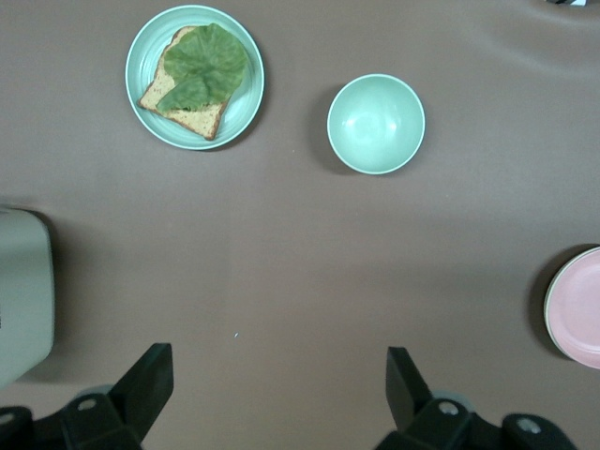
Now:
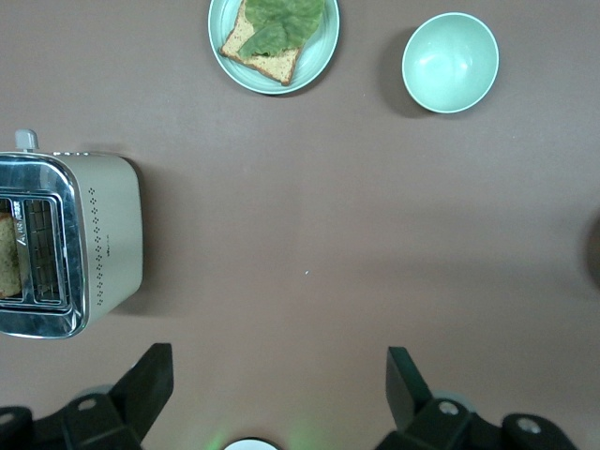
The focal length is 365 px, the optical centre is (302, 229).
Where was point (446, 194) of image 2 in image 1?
[380, 253]
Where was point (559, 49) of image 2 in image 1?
[486, 111]
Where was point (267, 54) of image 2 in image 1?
[188, 109]
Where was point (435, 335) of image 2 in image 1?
[373, 399]
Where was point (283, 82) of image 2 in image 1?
[206, 137]
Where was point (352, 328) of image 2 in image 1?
[286, 393]
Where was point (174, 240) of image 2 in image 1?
[91, 300]
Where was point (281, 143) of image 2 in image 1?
[207, 199]
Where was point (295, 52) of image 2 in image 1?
[219, 106]
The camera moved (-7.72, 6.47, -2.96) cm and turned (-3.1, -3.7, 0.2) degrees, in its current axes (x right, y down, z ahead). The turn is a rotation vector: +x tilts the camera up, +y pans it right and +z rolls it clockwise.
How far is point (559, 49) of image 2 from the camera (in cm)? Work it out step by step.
Same point in image 1: (486, 111)
Lens distortion: small
With the camera's turn undone = (486, 111) rotated by (3.1, 3.7, -0.2) degrees = (520, 83)
Shift in x = 520 − 559 = -39 px
Pixels from centre = 520 − 302 = 218 px
Depth = (focal length × move right − pixels from centre × move ahead) / shift = (365 × (-7.72) − 218 × (-2.96)) / (-39) = (-2817.8 − (-645.28)) / (-39) = -2172.52 / (-39) = 55.7 cm
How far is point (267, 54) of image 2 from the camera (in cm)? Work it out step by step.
Same point in image 1: (188, 109)
Lens distortion: small
With the camera's turn undone = (188, 109) rotated by (3.1, 3.7, -0.2) degrees = (211, 89)
Shift in x = 211 − 267 = -56 px
Pixels from centre = 211 − 302 = -91 px
Depth = (focal length × move right − pixels from centre × move ahead) / shift = (365 × (-7.72) − (-91) × (-2.96)) / (-56) = (-2817.8 − 269.36) / (-56) = -3087.16 / (-56) = 55.1 cm
